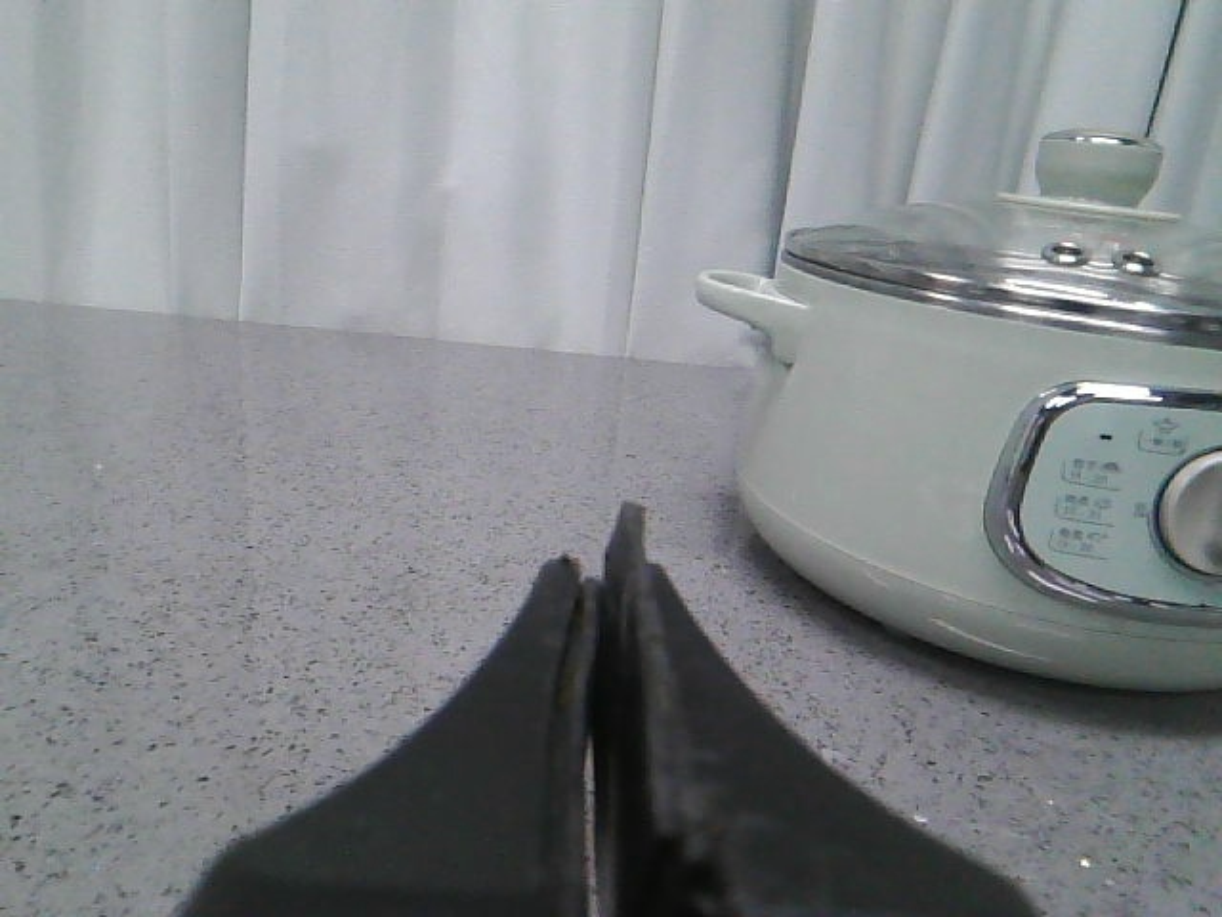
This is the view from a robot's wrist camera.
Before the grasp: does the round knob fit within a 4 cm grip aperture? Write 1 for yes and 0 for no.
1
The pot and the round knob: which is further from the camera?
the round knob
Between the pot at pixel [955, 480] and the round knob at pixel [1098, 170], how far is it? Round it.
15 cm
